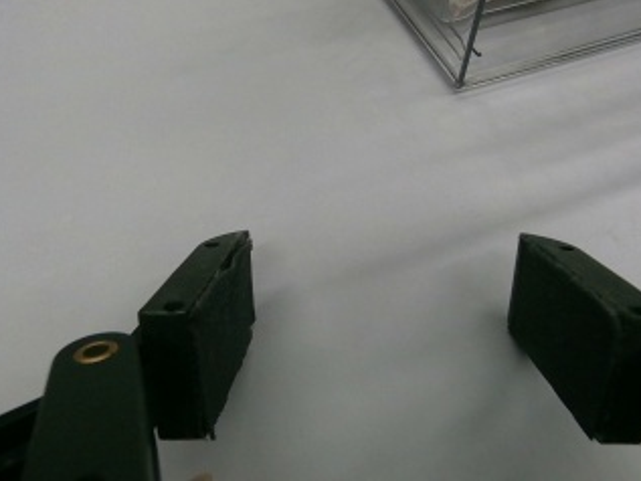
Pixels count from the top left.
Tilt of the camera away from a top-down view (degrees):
30
